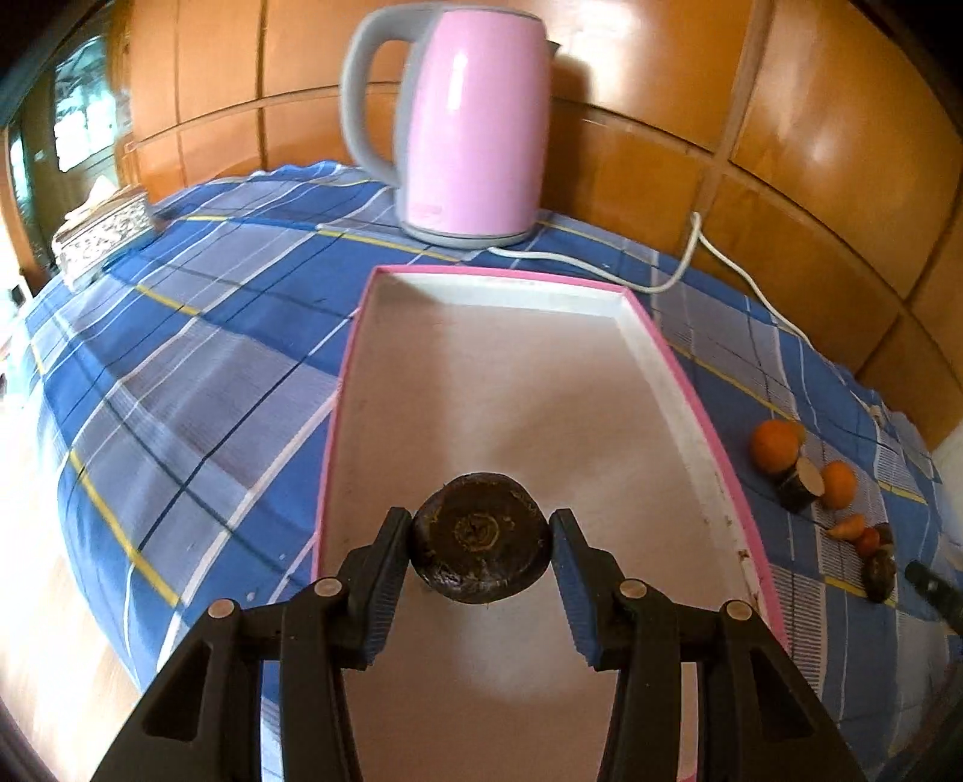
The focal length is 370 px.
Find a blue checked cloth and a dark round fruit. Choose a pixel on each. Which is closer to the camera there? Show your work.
Blue checked cloth: at (199, 385), depth ≈ 18.4 cm
Dark round fruit: at (482, 555), depth ≈ 10.1 cm
Comparison: 10.1 < 18.4
Closer to the camera: dark round fruit
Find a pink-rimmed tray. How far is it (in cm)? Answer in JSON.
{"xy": [662, 349], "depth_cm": 21.6}
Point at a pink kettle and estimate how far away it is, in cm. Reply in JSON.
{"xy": [470, 120], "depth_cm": 22.4}
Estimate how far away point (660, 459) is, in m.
0.19
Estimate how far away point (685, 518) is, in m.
0.17
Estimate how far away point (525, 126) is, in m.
0.24
